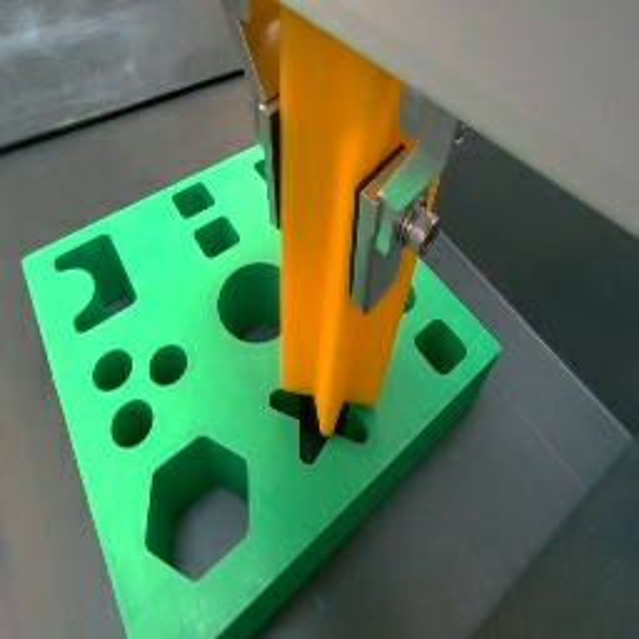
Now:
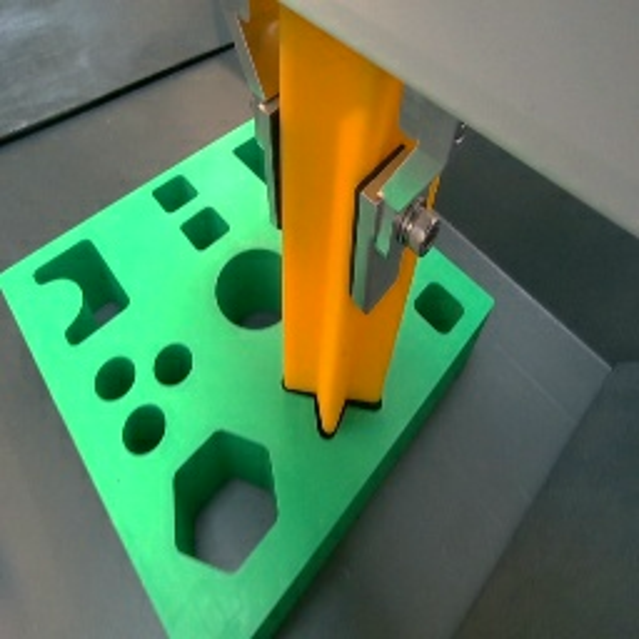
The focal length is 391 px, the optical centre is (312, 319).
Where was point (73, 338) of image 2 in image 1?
[80, 325]
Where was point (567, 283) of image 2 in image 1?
[588, 340]
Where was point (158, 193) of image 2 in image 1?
[177, 198]
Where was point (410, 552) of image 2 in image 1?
[388, 595]
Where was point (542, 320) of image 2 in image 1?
[559, 375]
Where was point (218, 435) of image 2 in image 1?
[201, 440]
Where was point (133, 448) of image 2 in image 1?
[119, 440]
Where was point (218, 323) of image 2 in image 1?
[217, 331]
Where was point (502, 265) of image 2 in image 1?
[521, 312]
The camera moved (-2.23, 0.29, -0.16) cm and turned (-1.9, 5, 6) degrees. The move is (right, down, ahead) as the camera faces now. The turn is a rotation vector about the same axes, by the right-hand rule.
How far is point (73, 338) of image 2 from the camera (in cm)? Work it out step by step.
Match in image 1: (80, 325)
Lens distortion: small
Without the rotation = (80, 325) rotated by (1.9, -5, -6) degrees = (33, 339)
Disparity in x = 33 - 73 = -40 px
Pixels from centre = 33 - 312 = -279 px
Depth = (focal length * move right - pixels from centre * move ahead) / disparity = (391 * (-2.23) - (-279) * (-0.16)) / (-40) = (-871.93 - 44.64) / (-40) = -916.57 / (-40) = 22.9 cm
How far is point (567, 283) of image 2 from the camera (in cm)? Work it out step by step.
Match in image 1: (588, 340)
Lens distortion: small, but non-square pixels can throw off triangulation
Depth: about 30.0 cm
